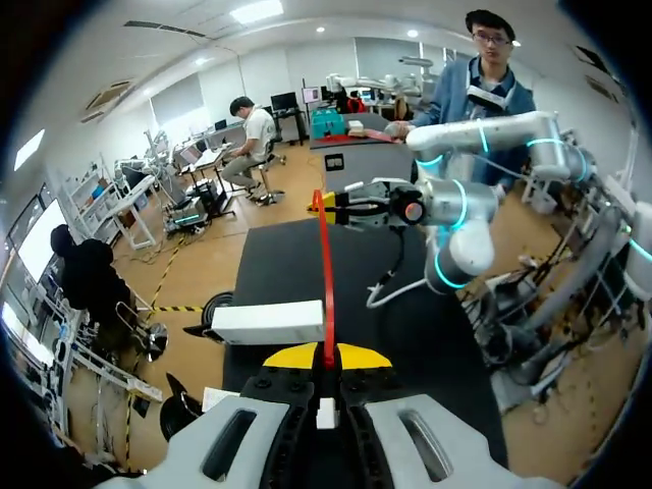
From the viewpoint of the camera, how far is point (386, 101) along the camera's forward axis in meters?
3.955

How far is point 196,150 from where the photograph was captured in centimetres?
200.0

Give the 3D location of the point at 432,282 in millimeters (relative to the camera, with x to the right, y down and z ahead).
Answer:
(226, 69, 440)

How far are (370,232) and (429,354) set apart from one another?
0.480 metres

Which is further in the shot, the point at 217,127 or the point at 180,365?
the point at 217,127

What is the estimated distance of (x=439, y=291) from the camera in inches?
17.61

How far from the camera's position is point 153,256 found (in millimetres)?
2101

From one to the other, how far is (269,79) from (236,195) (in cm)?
310.5

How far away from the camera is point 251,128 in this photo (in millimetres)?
1732

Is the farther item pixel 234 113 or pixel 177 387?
pixel 234 113

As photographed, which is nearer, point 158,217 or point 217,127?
point 158,217

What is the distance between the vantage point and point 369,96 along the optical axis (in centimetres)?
395.9

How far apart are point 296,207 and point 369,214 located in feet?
7.315

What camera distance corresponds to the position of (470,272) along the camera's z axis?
0.339m

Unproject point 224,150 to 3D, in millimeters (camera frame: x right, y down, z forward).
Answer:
(-1281, -1226, 2171)

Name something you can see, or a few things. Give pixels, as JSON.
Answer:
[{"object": "red tape strip", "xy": [326, 275]}]

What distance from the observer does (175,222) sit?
2.242 meters

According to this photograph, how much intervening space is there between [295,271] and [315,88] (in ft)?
14.622
